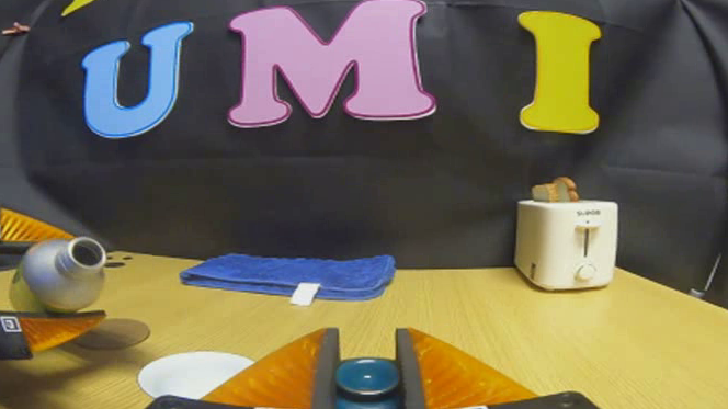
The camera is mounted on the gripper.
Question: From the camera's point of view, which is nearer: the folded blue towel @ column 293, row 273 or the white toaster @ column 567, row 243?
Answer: The white toaster is the nearer one.

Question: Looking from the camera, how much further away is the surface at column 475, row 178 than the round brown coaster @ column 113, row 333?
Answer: I'd say 30.1 cm.

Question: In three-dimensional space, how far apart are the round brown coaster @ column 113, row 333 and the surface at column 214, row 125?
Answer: Around 45.1 cm.

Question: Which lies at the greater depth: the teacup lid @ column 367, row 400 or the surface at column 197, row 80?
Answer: The surface at column 197, row 80 is deeper.

